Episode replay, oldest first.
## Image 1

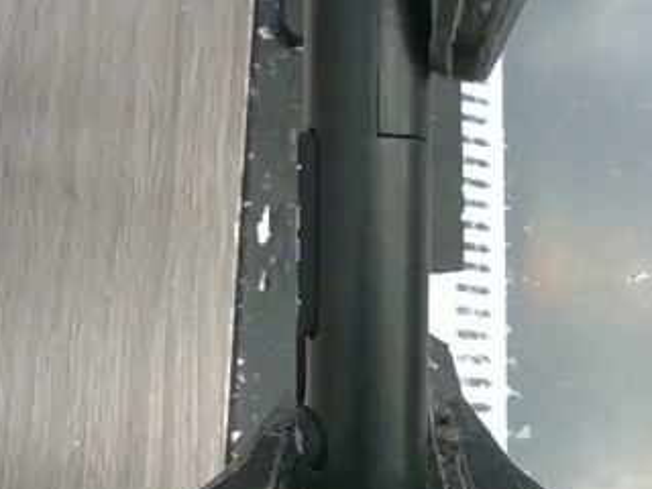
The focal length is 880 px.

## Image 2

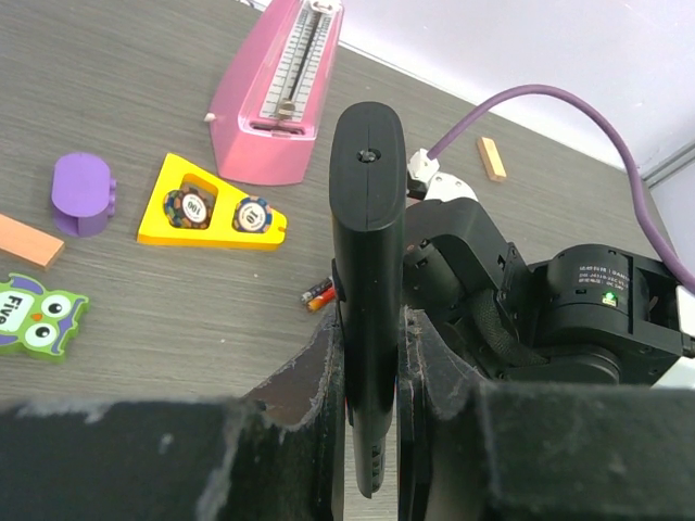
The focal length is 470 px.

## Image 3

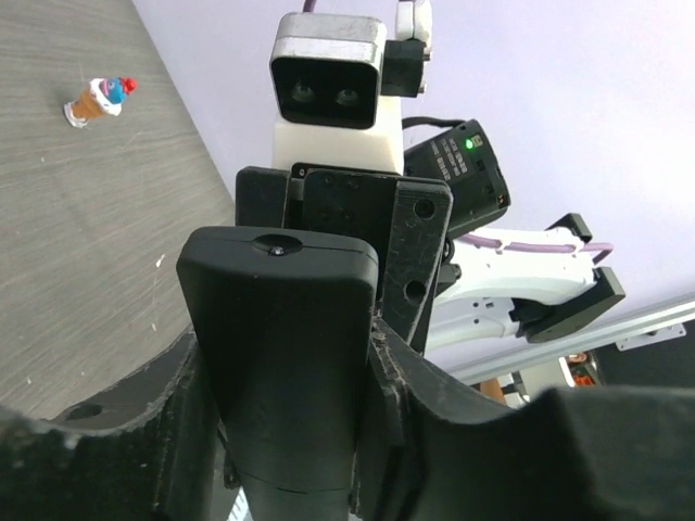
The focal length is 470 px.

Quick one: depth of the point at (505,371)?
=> Close to 34.2 in.
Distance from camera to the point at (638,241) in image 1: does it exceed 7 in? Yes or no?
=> yes
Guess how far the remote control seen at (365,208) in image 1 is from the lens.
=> It's about 3.7 in away.
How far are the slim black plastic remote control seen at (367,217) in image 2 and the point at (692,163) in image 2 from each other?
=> Best guess: 43.8 in.
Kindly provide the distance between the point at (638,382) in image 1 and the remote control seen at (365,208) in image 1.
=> My estimate is 14.9 in.
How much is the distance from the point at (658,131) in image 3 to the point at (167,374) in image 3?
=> Just about 33.3 in.
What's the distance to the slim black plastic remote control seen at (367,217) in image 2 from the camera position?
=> That's 3.1 in.
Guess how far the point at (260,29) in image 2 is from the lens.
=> Somewhere near 16.8 in.
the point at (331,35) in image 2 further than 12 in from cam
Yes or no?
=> yes
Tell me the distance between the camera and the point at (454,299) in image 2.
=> I'd estimate 10.3 in.
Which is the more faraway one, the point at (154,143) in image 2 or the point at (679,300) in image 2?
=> My answer is the point at (154,143) in image 2.
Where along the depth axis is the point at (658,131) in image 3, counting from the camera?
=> Around 29.1 in.
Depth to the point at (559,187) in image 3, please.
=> I'd say 30.5 in.
